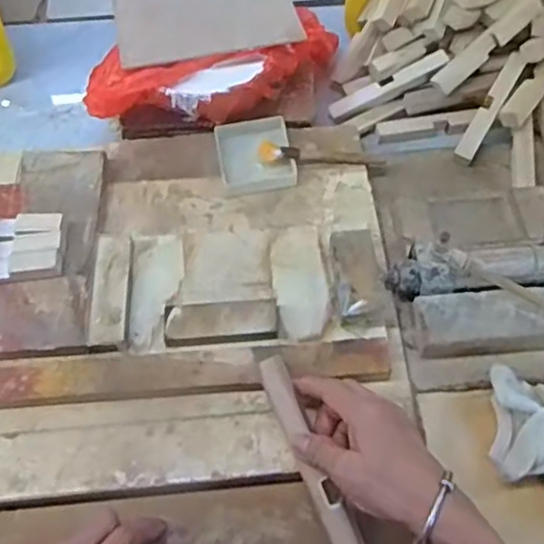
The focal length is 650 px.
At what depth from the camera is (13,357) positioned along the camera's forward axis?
53.3 cm

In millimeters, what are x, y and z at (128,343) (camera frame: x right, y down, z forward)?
(-118, 57, 547)

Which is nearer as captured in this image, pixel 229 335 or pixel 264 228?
pixel 229 335

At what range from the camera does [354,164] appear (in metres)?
0.627

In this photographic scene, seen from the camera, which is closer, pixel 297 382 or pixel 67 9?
pixel 297 382

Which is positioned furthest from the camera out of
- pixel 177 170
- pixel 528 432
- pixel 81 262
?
pixel 177 170

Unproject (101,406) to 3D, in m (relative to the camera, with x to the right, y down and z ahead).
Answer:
(-0.134, 0.103, 0.530)

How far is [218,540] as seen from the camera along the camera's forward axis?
20.11 inches

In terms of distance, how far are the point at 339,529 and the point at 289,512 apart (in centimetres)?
5.0

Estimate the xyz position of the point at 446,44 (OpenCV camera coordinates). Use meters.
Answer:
(0.191, -0.248, 0.677)

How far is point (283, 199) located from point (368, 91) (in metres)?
0.174

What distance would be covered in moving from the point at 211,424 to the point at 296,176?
0.782 ft

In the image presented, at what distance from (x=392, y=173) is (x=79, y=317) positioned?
1.092 feet

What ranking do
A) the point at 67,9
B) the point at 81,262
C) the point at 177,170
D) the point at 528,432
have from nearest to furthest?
the point at 528,432 → the point at 81,262 → the point at 177,170 → the point at 67,9

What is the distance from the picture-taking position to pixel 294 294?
565mm

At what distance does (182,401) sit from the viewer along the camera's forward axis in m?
0.531

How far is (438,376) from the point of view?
0.553 metres

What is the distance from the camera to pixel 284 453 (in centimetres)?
51.3

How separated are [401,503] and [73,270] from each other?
12.64 inches

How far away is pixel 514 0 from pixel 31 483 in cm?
63.6

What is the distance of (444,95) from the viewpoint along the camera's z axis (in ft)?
2.208

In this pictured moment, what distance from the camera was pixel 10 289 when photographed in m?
0.554
